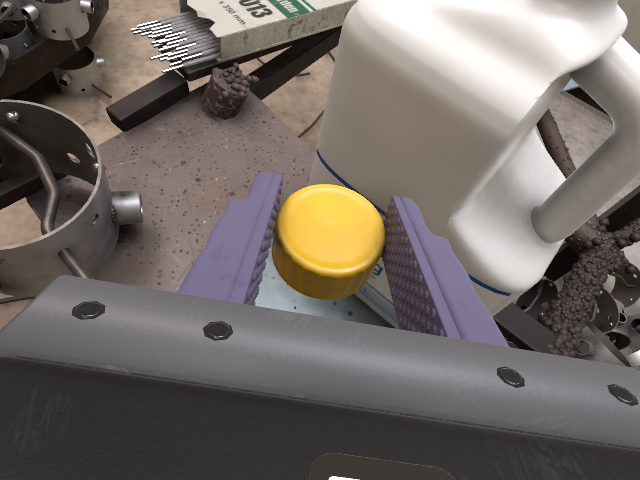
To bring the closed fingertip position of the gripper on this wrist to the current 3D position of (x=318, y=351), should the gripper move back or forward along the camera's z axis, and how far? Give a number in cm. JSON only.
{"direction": "back", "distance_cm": 11.7}

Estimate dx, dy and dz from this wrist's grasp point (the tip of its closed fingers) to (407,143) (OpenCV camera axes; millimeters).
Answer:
(40, -37, 31)

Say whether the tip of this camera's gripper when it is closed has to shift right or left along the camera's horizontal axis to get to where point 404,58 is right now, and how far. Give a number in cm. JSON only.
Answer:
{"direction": "right", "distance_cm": 3.3}

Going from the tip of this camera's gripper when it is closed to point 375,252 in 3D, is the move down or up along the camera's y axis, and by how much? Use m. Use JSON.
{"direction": "down", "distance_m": 0.018}

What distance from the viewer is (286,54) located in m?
0.552

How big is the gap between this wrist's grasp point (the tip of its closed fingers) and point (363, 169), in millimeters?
74

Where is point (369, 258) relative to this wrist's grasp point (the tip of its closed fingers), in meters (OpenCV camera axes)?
(0.014, 0.021, -0.018)

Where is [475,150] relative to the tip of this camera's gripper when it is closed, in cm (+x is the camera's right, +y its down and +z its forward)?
(6.6, -2.8, 0.7)

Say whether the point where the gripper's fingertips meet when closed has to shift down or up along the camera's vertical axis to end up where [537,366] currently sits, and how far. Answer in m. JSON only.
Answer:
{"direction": "down", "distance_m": 0.036}

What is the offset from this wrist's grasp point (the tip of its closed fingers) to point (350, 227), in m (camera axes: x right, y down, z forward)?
(0.007, 0.008, -0.011)

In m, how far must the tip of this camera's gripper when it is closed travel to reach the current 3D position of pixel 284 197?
0.226

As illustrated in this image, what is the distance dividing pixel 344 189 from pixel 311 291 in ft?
0.155

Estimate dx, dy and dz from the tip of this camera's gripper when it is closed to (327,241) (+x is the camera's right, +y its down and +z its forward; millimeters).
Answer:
(-2, 14, -17)

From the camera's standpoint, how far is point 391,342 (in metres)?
0.074

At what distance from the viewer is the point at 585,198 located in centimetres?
22.1

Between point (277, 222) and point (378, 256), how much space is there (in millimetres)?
43

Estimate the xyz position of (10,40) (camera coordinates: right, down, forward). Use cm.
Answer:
(-68.0, -43.8, 91.4)

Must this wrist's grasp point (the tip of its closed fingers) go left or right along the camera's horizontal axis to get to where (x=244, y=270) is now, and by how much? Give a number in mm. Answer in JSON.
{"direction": "left", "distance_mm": 25}

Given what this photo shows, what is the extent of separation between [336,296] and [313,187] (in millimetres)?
48

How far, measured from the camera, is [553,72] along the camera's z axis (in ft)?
0.560
